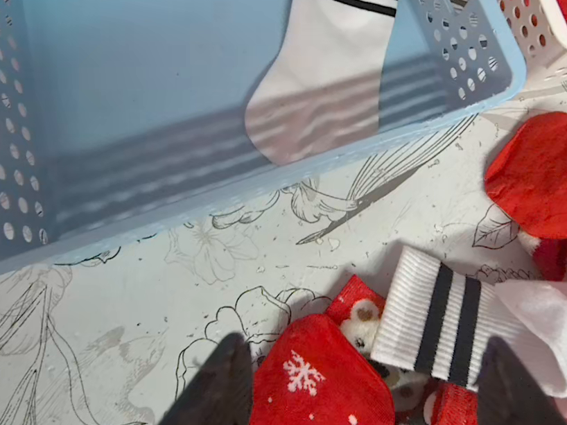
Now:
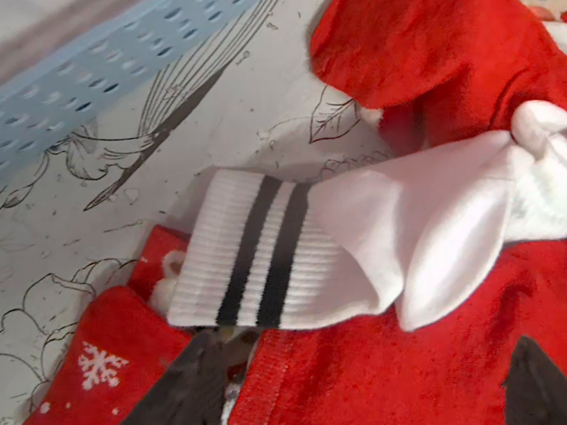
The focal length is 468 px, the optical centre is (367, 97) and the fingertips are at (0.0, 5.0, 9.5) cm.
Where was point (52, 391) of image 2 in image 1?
[257, 384]
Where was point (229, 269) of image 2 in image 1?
[420, 328]
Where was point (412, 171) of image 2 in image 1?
out of view
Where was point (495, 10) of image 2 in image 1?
out of view
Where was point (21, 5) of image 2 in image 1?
[290, 76]
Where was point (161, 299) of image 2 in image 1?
[349, 335]
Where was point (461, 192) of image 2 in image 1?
out of view
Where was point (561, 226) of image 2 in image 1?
out of view
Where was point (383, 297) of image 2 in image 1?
out of view
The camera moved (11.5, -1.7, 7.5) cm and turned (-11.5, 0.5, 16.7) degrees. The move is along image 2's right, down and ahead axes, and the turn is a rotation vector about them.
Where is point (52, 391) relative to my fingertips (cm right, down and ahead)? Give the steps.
Match in image 1: (257, 384)
Lens distortion: small
Without the rotation = (257, 384) rotated by (11.5, -0.5, -16.7) degrees = (330, 286)
Parallax in x = 330 − 52 = 278 px
Pixels from centre = 330 − 367 = -37 px
Depth = (focal length × move right − pixels from centre × move ahead) / parallax = (468 × 11.5 − (-37) × 7.5) / 278 = (5382 − (-277.5)) / 278 = 5659.5 / 278 = 20.4 cm
Right of the camera ≈ -13.7 cm
Down from the camera ≈ 12.1 cm
Offset = (right, down, depth) − fingertips = (-13.7, 12.1, 20.4) − (0.0, 5.0, 9.5) = (-13.7, 7.1, 10.9) cm
Between the fingers? no
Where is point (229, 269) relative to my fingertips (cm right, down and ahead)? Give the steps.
Match in image 1: (420, 328)
Lens distortion: small
Without the rotation = (420, 328) rotated by (11.5, -0.5, -16.7) degrees = (459, 199)
Parallax in x = 459 − 229 = 230 px
Pixels from centre = 459 − 367 = 92 px
Depth = (focal length × move right − pixels from centre × move ahead) / parallax = (468 × 11.5 − 92 × 7.5) / 230 = (5382 − 690) / 230 = 4692 / 230 = 20.4 cm
Right of the camera ≈ -6.0 cm
Down from the camera ≈ 7.0 cm
Offset = (right, down, depth) − fingertips = (-6.0, 7.0, 20.4) − (0.0, 5.0, 9.5) = (-6.0, 2.0, 10.9) cm
Between the fingers? no
